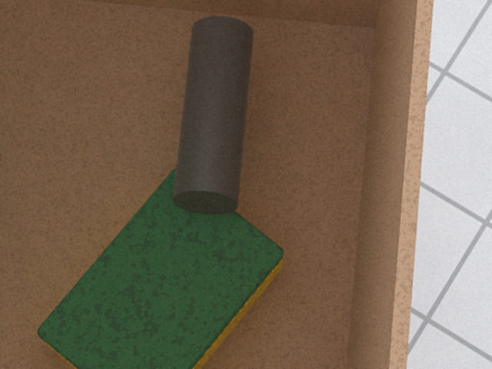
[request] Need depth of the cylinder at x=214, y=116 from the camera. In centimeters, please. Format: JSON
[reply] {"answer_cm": 56.9}
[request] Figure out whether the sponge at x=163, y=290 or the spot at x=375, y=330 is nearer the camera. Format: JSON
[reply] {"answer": "spot at x=375, y=330"}
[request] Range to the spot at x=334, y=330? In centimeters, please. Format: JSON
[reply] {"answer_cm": 60.0}
